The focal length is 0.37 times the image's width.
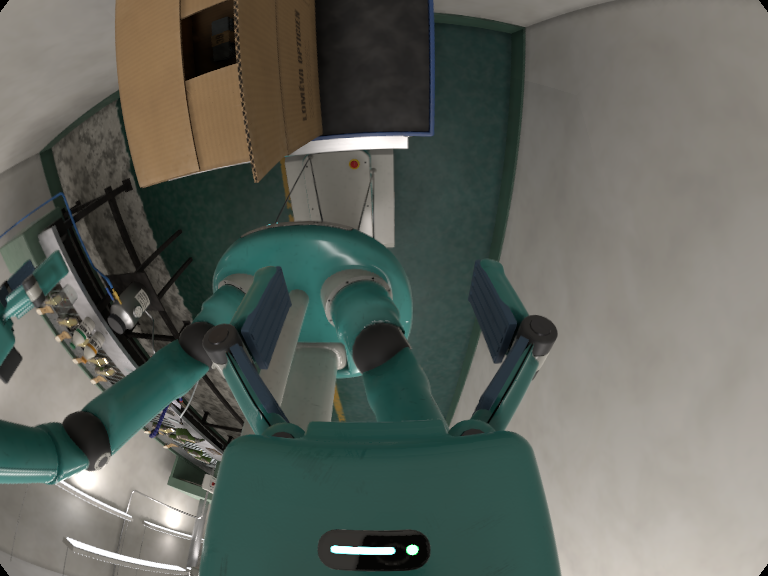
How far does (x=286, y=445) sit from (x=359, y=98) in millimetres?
575

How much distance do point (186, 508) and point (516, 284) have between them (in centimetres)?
450.5

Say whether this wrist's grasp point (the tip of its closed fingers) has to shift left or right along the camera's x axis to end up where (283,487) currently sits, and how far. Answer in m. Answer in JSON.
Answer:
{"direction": "left", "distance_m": 0.016}

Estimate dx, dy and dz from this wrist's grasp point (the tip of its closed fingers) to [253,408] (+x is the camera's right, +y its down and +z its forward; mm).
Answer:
(-37, 39, -61)

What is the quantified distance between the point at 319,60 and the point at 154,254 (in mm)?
1498

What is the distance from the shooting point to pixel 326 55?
407mm

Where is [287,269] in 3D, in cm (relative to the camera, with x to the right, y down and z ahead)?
(-21.4, -4.1, 60.6)

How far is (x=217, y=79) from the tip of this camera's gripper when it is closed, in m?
0.358

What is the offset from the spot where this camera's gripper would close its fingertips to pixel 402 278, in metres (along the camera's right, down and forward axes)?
(0.045, -0.020, 0.509)

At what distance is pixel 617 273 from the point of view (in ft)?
1.981

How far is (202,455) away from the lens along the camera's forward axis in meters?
2.172

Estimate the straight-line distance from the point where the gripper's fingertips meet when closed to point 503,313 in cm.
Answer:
6.1

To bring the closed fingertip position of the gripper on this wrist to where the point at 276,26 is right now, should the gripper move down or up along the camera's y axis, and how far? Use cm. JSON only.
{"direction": "up", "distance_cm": 30.9}

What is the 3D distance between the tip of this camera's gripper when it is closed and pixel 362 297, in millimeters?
416

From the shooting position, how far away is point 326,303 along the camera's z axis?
0.592 meters

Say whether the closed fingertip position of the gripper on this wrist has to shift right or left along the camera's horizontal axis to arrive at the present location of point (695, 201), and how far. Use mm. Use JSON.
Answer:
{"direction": "right", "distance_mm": 642}

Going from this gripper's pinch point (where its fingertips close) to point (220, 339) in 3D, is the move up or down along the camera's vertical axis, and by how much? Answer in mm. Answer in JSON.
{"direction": "down", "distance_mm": 20}

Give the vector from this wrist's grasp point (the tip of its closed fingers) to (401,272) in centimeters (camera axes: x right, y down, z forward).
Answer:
(4.2, -3.4, 51.1)

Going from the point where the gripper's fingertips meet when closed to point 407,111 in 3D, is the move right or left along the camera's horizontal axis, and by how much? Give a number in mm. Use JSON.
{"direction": "right", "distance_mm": 48}

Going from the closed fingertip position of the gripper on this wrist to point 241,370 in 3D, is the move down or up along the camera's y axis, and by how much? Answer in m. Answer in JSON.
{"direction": "down", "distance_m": 0.029}
